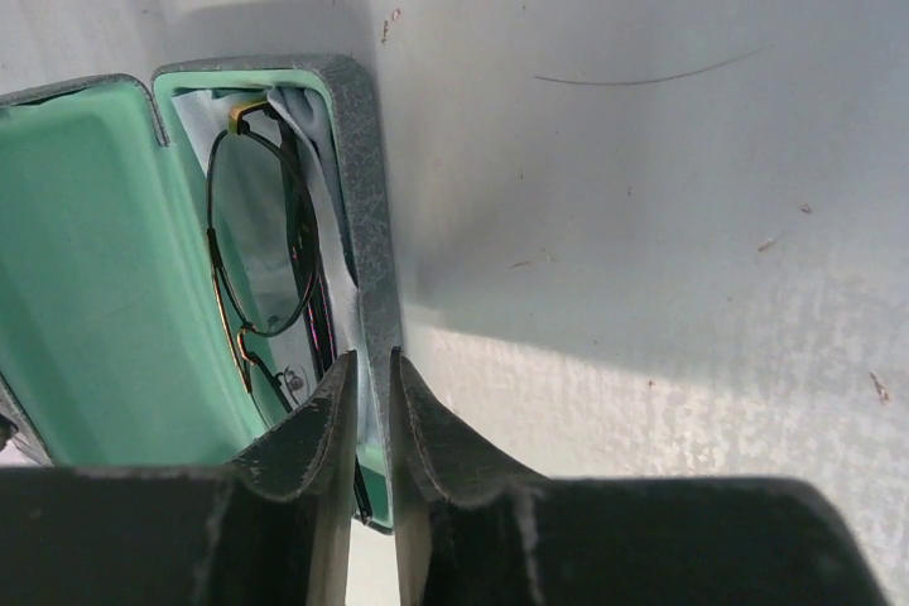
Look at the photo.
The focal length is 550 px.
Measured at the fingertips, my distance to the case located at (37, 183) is 0.103 m.
